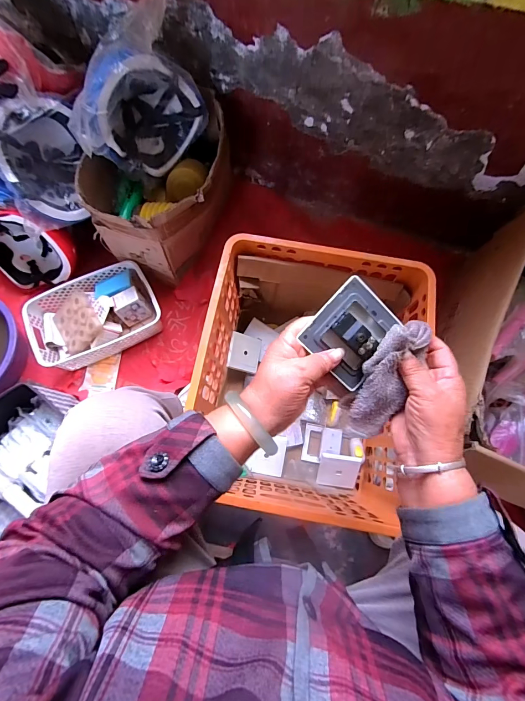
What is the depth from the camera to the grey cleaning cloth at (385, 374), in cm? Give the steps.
Edge pixels: (409, 321), (362, 437)
True span across the line of sight ≈ 12.8 cm
Span in the image = sqrt((409 - 362)^2 + (437 - 321)^2) = 125 px
Focal length ≈ 330 px
Depth = focal length * true span / span in the image = 330 * 12.8 / 125 = 33.8 cm
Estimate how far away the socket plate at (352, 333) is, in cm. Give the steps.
Edge pixels: (370, 288), (308, 353)
True span across the line of sight ≈ 8.9 cm
Span in the image = sqrt((370 - 308)^2 + (353 - 288)^2) = 90 px
Depth = focal length * true span / span in the image = 330 * 8.9 / 90 = 32.6 cm
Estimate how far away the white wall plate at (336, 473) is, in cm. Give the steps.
Edge pixels: (318, 467), (358, 475)
True span across the line of sight ≈ 9.0 cm
Span in the image = sqrt((358 - 318)^2 + (475 - 467)^2) = 41 px
Depth = focal length * true span / span in the image = 330 * 9.0 / 41 = 72.4 cm
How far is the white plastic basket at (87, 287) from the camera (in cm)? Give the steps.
Edge pixels: (29, 344), (153, 292)
True span across the line of sight ≈ 33.7 cm
Span in the image = sqrt((153 - 29)^2 + (344 - 292)^2) = 134 px
Depth = focal length * true span / span in the image = 330 * 33.7 / 134 = 83.0 cm
